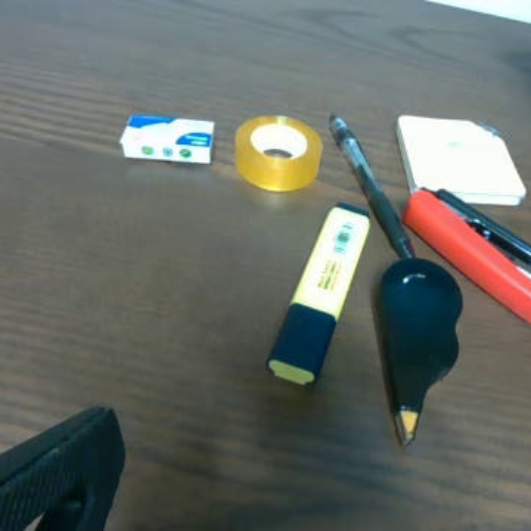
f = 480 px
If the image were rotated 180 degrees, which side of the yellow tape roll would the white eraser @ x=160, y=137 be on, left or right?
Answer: right
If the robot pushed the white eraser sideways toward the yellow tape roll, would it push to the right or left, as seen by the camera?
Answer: right
